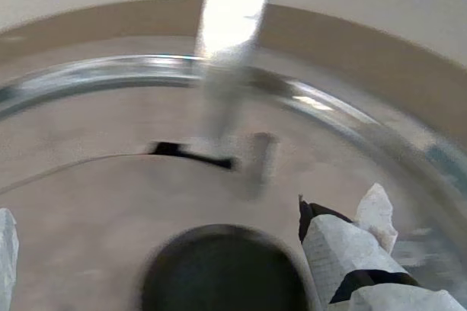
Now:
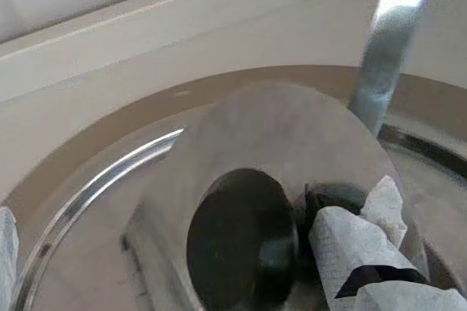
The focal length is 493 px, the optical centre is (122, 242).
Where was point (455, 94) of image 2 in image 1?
[349, 31]
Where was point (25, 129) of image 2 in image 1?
out of view
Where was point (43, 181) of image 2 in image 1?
out of view
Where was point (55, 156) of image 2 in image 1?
out of view
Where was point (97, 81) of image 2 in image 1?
out of view
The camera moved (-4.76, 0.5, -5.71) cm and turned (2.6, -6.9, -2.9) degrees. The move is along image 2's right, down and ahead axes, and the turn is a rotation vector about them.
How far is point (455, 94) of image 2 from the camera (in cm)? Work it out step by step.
Same point in image 1: (349, 31)
Lens distortion: small
Without the rotation = (349, 31) rotated by (-2.6, 6.9, 2.9) degrees = (431, 58)
Disparity in y = 58 − 94 = -36 px
Pixels from centre = 58 − 242 = -184 px
Depth = (focal length × move down − pixels from centre × move ahead) ÷ disparity = (493 × 0.5 − (-184) × (-5.71)) ÷ (-36) = (246.5 − 1050.64) ÷ (-36) = -804.14 ÷ (-36) = 22.3 cm
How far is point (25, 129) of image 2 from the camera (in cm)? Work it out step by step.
Same point in image 1: out of view, so can't triangulate
Depth by eye ≈ 28.5 cm
